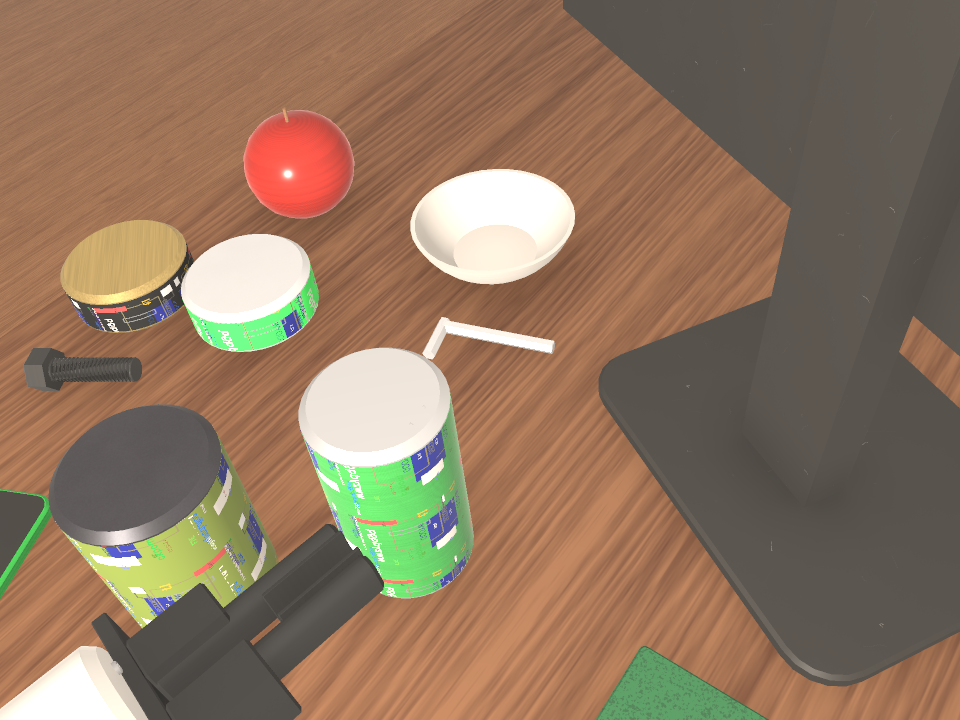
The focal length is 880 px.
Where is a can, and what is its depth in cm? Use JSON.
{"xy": [159, 510], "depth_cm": 36.0}
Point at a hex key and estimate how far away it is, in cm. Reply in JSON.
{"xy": [484, 336], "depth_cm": 55.7}
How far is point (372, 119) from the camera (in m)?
0.748
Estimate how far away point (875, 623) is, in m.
0.406
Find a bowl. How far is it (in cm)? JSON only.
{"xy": [493, 225], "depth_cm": 63.3}
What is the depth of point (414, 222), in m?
0.596
